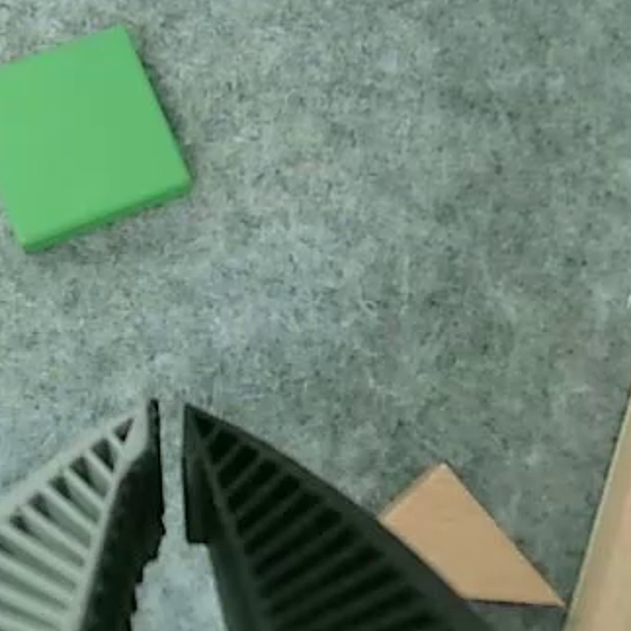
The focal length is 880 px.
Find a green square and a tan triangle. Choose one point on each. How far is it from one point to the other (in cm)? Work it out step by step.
Green square: pixel (75, 139), depth: about 17.2 cm
Tan triangle: pixel (465, 540), depth: about 16.6 cm
Offset in the image plane: about 10.6 cm
Depth offset = 17.2 - 16.6 = 0.6 cm
Straight-line distance = sqrt(offset in the image plane^2 + depth offset^2) = sqrt(10.6^2 + 0.6^2) = 10.6 cm
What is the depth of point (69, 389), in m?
0.172
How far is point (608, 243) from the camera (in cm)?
18.3
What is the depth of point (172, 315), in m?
0.175
